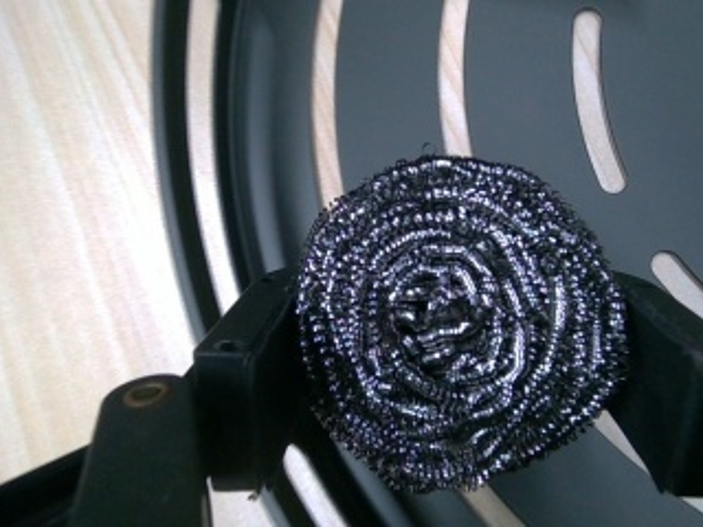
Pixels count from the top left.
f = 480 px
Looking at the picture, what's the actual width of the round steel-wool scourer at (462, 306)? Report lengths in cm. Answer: Probably around 4.6 cm.
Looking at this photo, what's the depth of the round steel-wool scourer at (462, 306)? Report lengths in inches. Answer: About 2.5 in from the camera.
